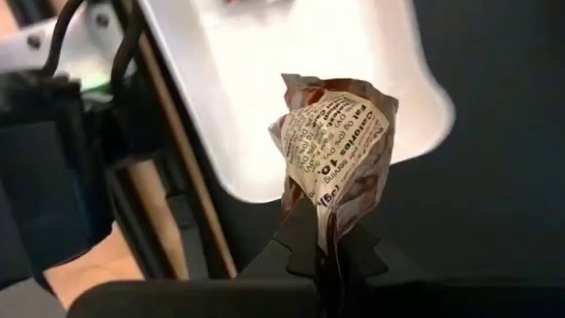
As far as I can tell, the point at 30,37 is 222 mm from the camera.
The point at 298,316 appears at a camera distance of 36 mm.
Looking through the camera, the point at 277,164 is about 267 mm away.
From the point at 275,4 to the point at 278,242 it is 205 mm.
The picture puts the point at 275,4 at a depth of 228 mm.
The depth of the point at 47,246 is 127 mm.
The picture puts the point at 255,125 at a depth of 255 mm.
